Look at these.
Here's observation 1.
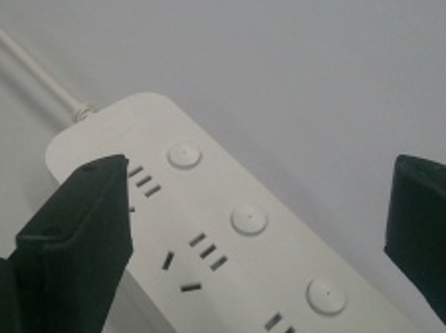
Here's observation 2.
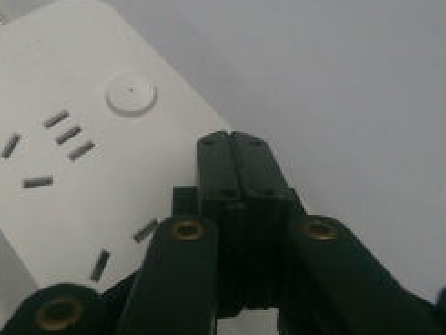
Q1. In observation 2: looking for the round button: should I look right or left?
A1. left

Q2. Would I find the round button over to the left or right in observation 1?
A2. right

